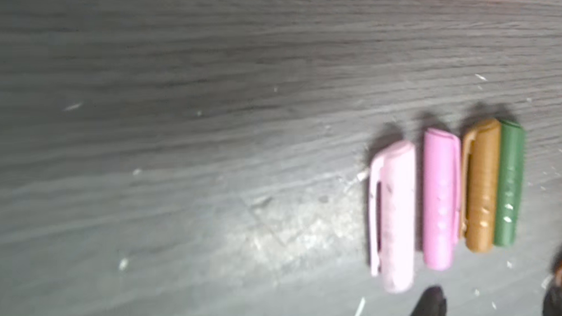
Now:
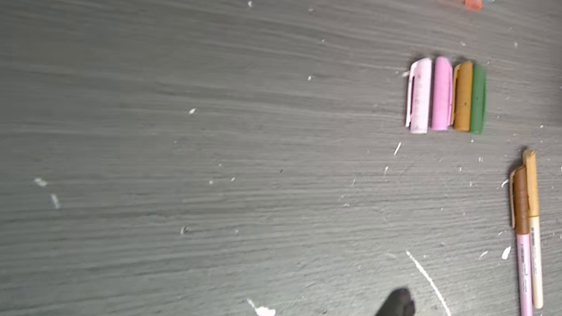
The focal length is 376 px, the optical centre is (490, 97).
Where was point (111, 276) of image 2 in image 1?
out of view
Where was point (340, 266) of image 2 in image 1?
out of view
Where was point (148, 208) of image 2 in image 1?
out of view
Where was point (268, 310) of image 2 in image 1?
out of view
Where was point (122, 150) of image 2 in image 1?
out of view
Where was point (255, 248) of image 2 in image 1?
out of view
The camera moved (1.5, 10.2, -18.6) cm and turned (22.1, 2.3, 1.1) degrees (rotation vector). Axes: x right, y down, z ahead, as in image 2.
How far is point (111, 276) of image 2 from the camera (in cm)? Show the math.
In image 1: out of view, so can't triangulate
Depth ≈ 20.4 cm
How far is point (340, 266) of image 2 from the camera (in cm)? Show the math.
In image 1: out of view, so can't triangulate
Depth ≈ 26.8 cm
